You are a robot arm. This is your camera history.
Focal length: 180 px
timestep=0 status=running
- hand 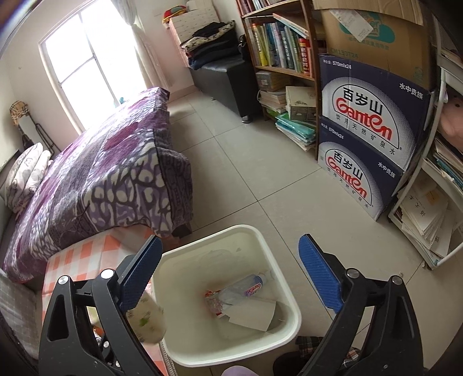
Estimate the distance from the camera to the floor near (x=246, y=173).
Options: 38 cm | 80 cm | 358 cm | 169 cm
80 cm
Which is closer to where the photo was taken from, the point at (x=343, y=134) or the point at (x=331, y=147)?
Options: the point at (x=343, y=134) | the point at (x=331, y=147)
the point at (x=343, y=134)
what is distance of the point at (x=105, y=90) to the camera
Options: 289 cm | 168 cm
168 cm
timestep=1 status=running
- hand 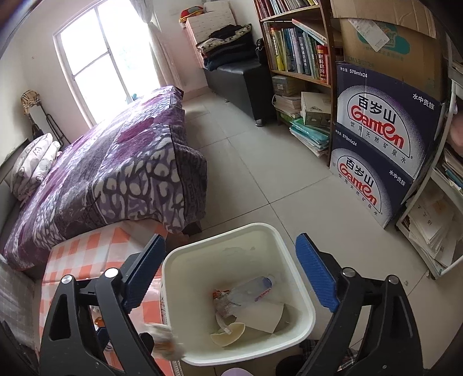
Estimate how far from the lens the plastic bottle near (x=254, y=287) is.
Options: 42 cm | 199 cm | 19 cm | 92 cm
42 cm
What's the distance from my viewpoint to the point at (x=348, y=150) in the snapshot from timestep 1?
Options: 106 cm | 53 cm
53 cm
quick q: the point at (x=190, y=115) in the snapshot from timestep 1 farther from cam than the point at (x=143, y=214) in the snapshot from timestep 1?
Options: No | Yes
Yes
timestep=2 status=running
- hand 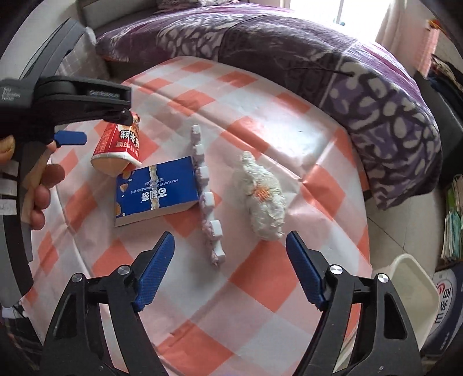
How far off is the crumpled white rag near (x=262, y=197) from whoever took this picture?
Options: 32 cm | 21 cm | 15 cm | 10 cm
15 cm
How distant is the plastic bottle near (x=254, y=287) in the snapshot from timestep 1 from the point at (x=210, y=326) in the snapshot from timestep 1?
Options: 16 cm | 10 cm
16 cm
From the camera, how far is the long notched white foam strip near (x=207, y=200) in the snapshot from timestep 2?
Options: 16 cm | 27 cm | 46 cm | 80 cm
16 cm
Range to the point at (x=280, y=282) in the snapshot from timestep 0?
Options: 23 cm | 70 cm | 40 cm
23 cm
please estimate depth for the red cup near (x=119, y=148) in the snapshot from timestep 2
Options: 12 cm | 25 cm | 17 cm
17 cm
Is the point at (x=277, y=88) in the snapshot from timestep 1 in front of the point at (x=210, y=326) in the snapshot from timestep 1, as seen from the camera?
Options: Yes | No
No
